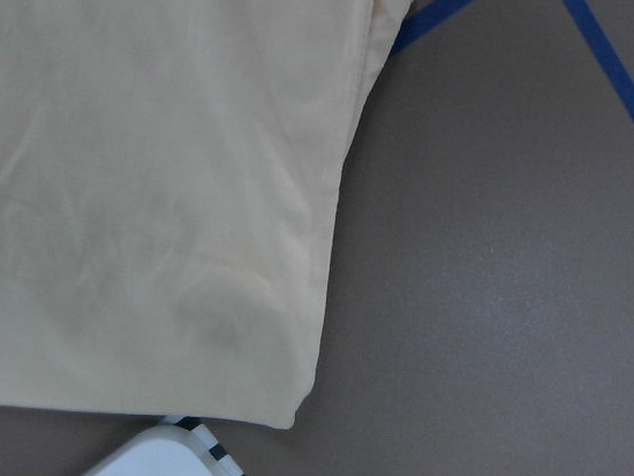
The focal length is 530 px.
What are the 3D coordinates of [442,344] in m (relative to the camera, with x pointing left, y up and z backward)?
(-0.061, -0.052, -0.260)

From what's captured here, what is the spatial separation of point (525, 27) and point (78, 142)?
0.691ft

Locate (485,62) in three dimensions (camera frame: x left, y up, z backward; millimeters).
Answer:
(-80, 83, -250)

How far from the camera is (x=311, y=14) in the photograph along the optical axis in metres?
0.228

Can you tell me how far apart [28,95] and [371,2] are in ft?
0.503

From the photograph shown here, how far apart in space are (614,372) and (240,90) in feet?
0.760

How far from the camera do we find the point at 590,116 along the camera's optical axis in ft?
0.837

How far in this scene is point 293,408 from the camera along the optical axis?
0.241m

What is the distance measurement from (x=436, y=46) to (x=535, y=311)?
0.138 metres

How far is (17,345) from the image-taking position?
0.239 meters

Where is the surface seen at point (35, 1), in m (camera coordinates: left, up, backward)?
(0.120, 0.101, -0.228)

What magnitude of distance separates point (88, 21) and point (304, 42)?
0.094m

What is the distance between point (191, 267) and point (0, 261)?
8.4 centimetres

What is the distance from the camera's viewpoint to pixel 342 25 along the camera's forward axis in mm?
228

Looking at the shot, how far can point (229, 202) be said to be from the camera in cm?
23.5

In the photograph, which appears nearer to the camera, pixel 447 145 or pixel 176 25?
pixel 176 25

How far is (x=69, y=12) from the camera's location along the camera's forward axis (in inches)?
9.04

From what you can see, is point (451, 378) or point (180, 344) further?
point (451, 378)

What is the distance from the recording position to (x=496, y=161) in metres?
0.254

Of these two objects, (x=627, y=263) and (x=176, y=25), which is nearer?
(x=176, y=25)

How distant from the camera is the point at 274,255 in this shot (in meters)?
0.236
